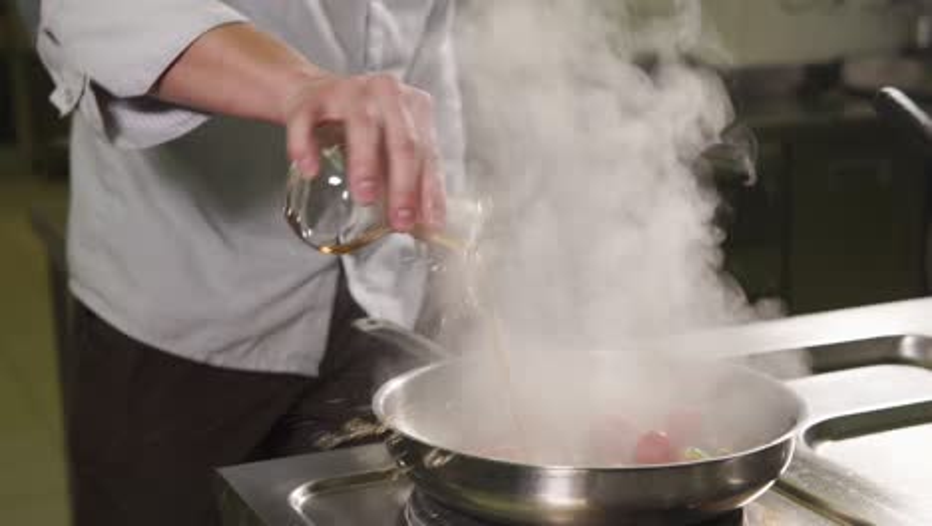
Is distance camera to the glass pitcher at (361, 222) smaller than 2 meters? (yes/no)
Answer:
Yes
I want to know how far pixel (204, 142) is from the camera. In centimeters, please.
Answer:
Approximately 181.6 centimeters
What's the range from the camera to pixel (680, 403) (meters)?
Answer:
Approximately 1.421 meters
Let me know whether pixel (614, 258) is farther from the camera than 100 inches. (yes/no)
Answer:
No
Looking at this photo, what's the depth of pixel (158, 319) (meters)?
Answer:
Approximately 1.838 meters
